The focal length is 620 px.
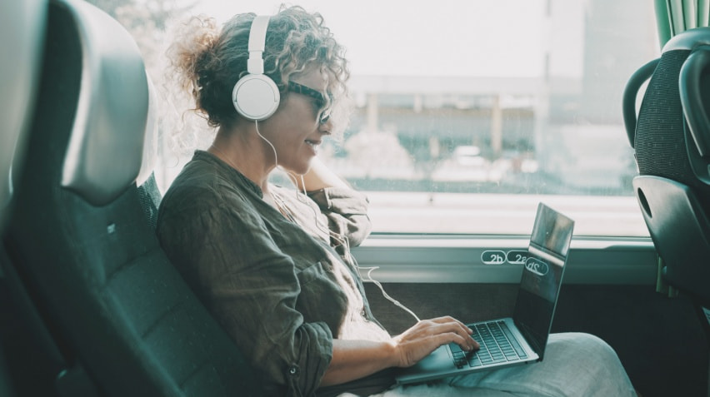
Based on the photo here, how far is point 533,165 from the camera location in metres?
1.87

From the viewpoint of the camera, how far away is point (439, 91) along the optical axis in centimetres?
183

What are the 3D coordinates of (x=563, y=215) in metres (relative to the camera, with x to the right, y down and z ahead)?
(0.44, 0.04, 1.32)

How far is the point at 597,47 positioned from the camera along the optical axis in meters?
1.83

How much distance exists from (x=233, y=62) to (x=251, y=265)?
430mm

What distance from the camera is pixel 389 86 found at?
1817mm

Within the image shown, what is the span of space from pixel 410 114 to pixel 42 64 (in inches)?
49.2

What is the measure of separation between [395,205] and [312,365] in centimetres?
92

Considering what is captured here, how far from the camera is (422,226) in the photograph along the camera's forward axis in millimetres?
1880

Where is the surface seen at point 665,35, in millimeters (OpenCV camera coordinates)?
(843, -443, 1692)

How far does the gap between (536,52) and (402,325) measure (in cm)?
89

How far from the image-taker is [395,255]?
1777 millimetres

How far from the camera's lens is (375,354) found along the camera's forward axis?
1110mm

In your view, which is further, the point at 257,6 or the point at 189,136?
the point at 257,6

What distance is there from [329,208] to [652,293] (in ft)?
3.28

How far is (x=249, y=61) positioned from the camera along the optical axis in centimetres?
118

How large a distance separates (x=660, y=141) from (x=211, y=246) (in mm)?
886

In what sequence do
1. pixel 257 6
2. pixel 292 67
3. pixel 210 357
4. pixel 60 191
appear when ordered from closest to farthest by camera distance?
pixel 60 191
pixel 210 357
pixel 292 67
pixel 257 6

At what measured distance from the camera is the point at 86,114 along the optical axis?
2.33ft

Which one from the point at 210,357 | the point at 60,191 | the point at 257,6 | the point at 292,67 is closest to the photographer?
the point at 60,191

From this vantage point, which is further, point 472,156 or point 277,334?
point 472,156

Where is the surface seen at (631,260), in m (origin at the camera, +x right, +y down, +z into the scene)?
(0.81, 0.18, 1.82)

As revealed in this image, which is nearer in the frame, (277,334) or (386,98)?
(277,334)
